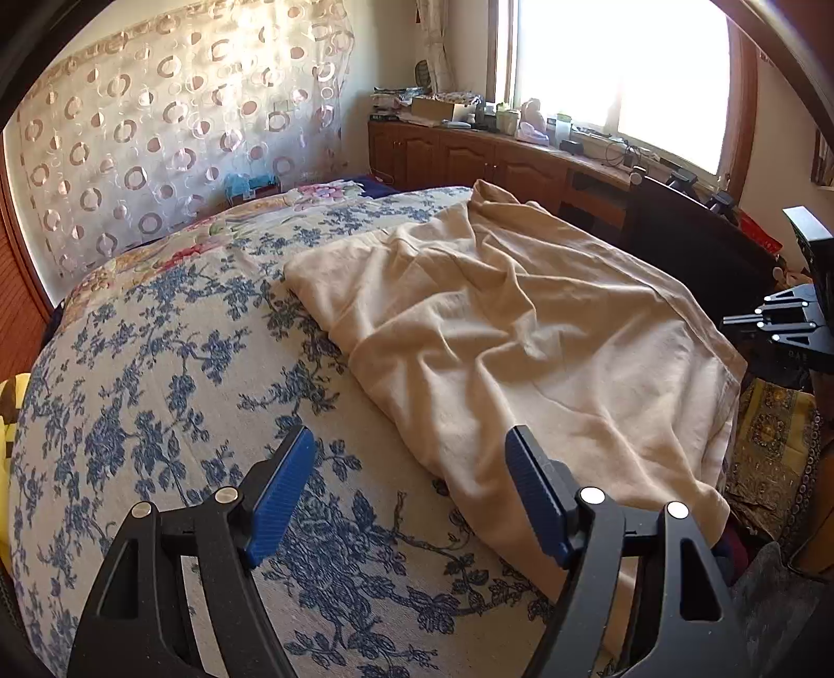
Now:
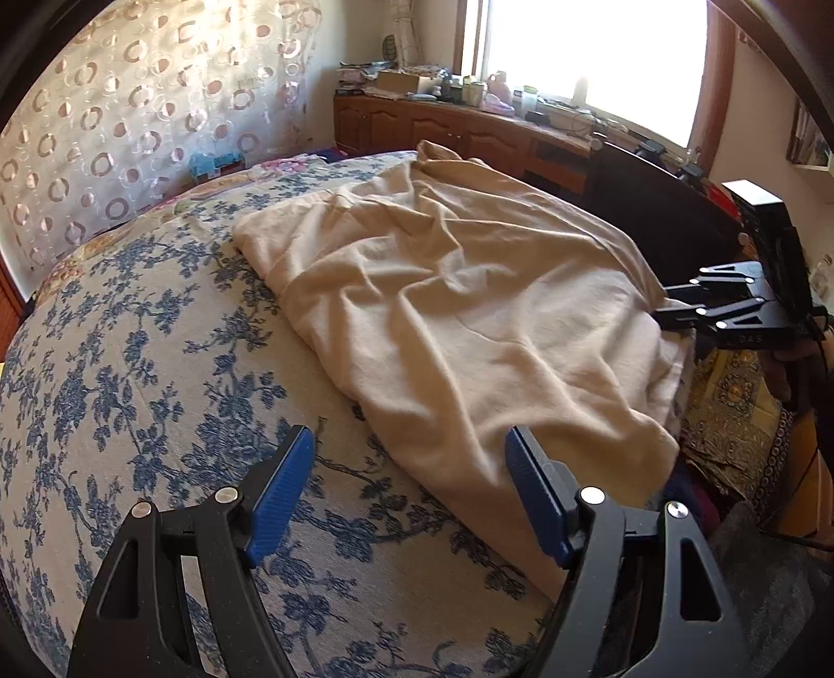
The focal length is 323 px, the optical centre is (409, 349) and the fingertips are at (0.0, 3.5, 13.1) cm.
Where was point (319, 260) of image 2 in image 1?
[392, 318]
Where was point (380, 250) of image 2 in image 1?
[454, 308]
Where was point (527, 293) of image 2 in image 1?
[599, 357]
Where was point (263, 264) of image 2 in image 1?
[326, 315]
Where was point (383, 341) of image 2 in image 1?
[465, 412]
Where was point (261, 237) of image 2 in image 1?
[320, 283]
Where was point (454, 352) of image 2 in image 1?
[534, 423]
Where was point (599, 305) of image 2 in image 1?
[663, 368]
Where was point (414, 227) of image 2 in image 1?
[484, 281]
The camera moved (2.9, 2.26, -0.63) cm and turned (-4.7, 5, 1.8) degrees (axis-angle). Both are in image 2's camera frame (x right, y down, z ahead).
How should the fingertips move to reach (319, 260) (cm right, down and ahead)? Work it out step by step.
Match in image 1: (392, 318)
Lens distortion: too large to triangulate
Depth by eye ≈ 19.0 cm
Right of the camera ≈ -5.5 cm
Down from the camera ≈ -5.5 cm
From the fingertips = (right, down, depth) - fingertips = (-5.5, -5.5, 19.0) - (0.0, 3.5, 13.1) = (-5.5, -9.0, 5.9) cm
Would closing now pinch that exact spot? no
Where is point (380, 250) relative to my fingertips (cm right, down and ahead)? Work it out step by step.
Match in image 1: (454, 308)
Lens distortion: small
With the camera's turn undone = (454, 308) rotated by (4.7, -5, -1.8) degrees = (424, 280)
Parallax in x = 424 - 380 = 44 px
Pixels from centre = 424 - 409 = 15 px
Depth = (focal length × move right - pixels from centre × move ahead) / parallax = (323 × 2.9 - 15 × (-0.63)) / 44 = (936.7 - (-9.45)) / 44 = 946.15 / 44 = 21.5 cm
Right of the camera ≈ -2.0 cm
Down from the camera ≈ -6.9 cm
From the fingertips = (right, down, depth) - fingertips = (-2.0, -6.9, 21.5) - (0.0, 3.5, 13.1) = (-2.0, -10.4, 8.4) cm
Would closing now pinch that exact spot? no
